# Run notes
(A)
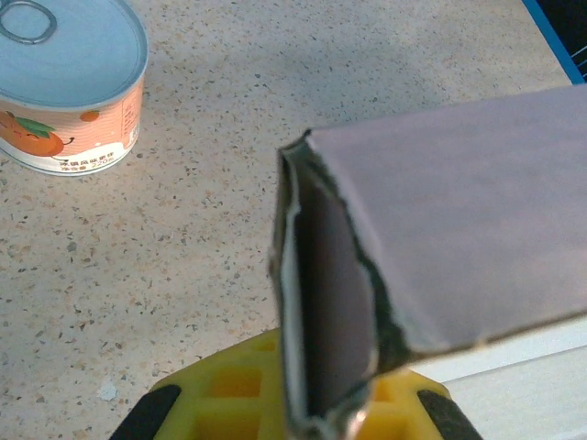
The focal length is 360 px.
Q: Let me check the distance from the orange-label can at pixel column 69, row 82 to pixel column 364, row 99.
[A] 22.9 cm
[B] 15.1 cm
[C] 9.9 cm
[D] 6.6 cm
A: [A] 22.9 cm
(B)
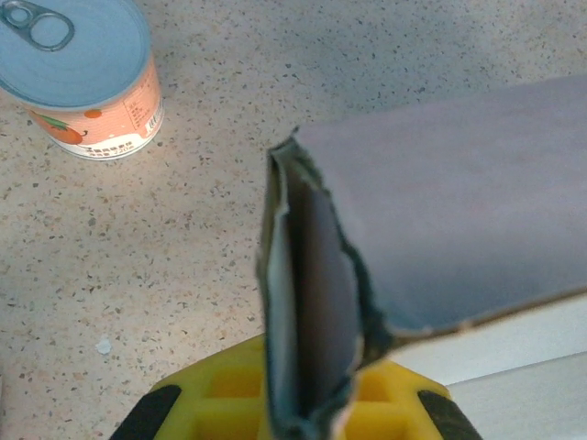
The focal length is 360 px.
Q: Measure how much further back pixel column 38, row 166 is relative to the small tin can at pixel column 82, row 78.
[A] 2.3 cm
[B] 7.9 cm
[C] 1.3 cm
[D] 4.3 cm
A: [D] 4.3 cm
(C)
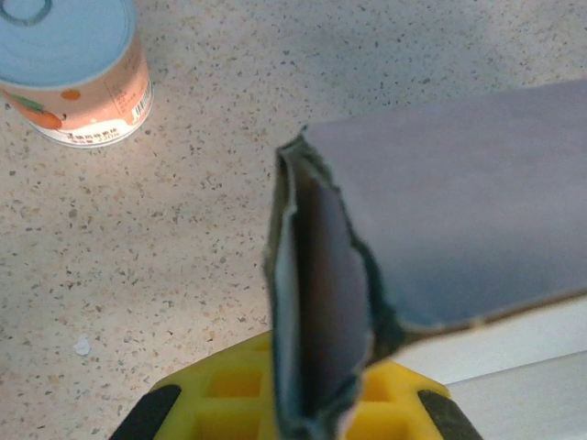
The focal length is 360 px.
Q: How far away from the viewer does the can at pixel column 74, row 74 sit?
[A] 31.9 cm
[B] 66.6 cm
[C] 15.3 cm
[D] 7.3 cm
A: [C] 15.3 cm
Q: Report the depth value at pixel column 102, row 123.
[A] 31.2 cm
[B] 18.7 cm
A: [B] 18.7 cm
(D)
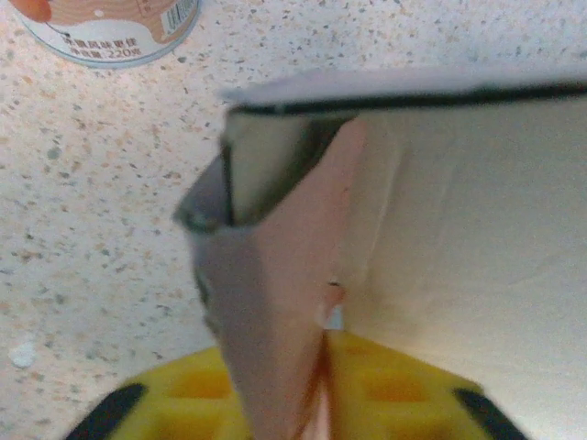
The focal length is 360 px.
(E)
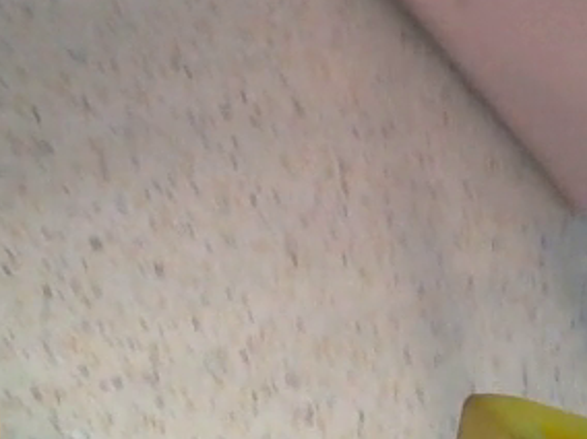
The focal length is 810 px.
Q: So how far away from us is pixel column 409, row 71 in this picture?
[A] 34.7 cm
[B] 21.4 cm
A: [A] 34.7 cm
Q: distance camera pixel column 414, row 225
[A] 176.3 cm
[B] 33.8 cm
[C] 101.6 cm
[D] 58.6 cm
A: [B] 33.8 cm
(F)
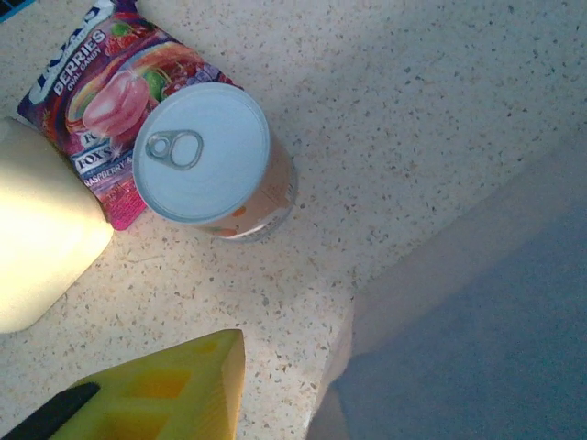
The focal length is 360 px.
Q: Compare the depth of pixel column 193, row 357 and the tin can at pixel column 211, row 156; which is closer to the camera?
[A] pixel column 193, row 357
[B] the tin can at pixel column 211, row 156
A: [A] pixel column 193, row 357
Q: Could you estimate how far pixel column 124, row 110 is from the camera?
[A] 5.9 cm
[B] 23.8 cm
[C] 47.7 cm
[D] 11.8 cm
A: [B] 23.8 cm
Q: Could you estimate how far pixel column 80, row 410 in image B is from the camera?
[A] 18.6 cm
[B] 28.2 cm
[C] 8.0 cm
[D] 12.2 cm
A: [A] 18.6 cm
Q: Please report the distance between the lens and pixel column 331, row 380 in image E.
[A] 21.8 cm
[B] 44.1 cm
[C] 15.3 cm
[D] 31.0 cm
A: [D] 31.0 cm
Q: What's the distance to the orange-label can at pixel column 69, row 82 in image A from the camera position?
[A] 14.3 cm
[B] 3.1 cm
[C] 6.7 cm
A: [A] 14.3 cm
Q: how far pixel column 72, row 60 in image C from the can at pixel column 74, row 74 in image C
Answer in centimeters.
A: 0.7 cm
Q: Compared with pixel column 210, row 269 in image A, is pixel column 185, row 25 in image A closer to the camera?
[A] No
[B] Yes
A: [A] No
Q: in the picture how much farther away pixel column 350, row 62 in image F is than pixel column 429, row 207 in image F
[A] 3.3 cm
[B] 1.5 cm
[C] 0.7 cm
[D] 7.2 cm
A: [A] 3.3 cm
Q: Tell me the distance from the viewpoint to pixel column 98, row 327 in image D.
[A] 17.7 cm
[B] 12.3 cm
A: [B] 12.3 cm
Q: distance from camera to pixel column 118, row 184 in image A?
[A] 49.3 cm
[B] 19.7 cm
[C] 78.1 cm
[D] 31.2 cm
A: [B] 19.7 cm
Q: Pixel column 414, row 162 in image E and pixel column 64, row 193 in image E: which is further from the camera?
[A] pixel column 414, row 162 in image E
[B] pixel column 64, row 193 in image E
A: [A] pixel column 414, row 162 in image E
